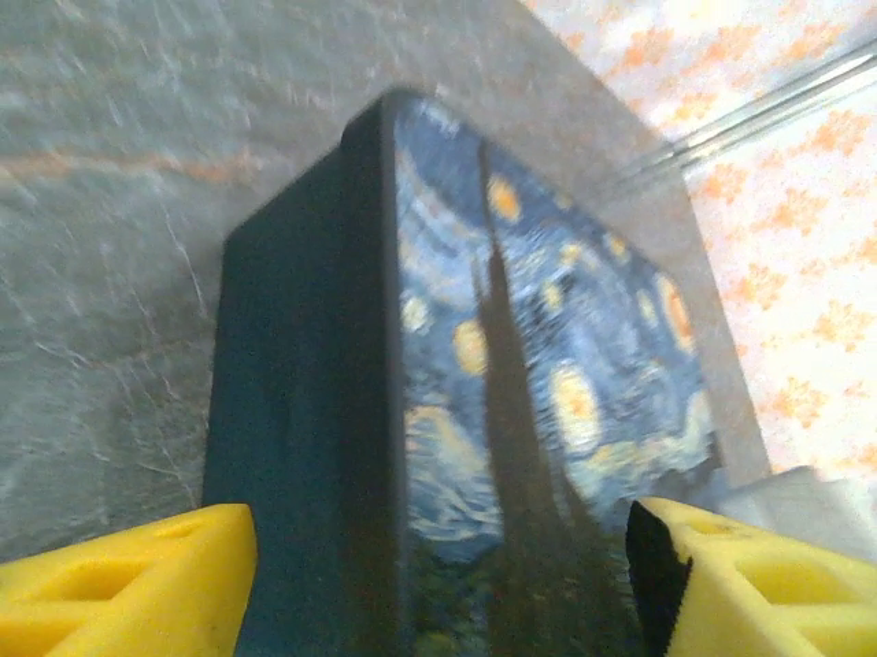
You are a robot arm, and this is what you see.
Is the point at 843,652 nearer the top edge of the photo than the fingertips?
no
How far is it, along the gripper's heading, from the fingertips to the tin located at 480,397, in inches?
0.8 in
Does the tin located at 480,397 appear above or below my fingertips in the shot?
above
